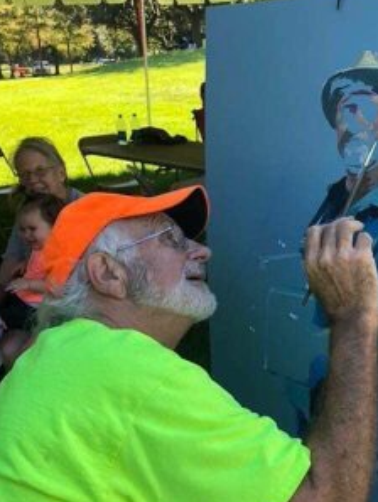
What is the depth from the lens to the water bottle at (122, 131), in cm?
620.7
